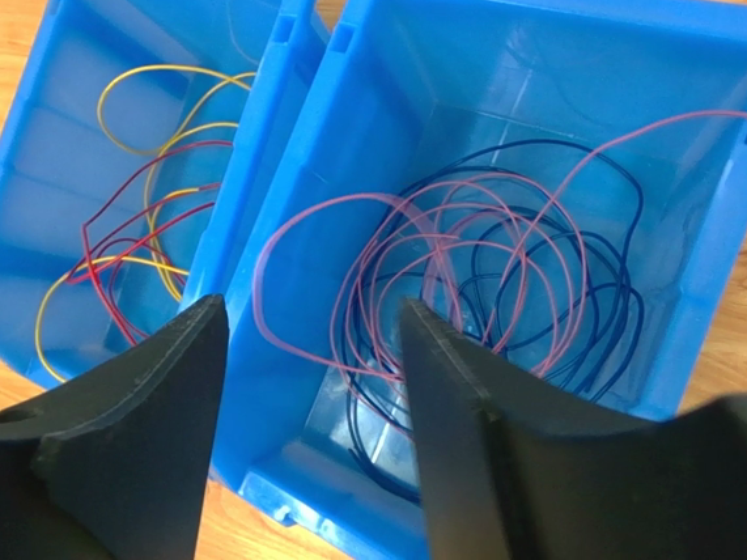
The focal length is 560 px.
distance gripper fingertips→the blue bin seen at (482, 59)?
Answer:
5.9 inches
